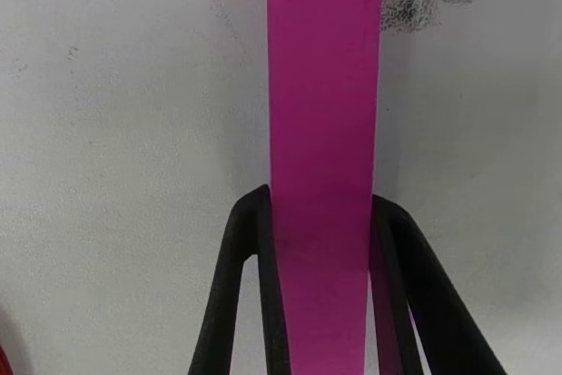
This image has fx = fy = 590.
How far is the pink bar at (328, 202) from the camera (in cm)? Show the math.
True span: about 1.8 cm
Endpoints: (271, 202), (371, 202)
Apparent span = 371 - 271 = 100 px
Depth = focal length * true span / apparent span = 590 * 1.8 / 100 = 10.6 cm
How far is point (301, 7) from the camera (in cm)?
9.4
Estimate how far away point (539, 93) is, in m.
0.117
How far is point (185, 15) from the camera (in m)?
0.113
